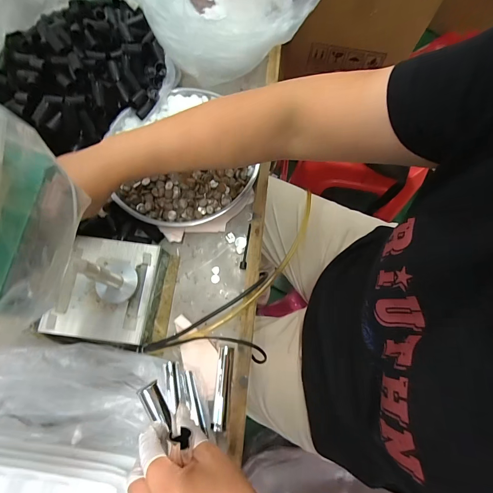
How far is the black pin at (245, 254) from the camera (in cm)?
42.4
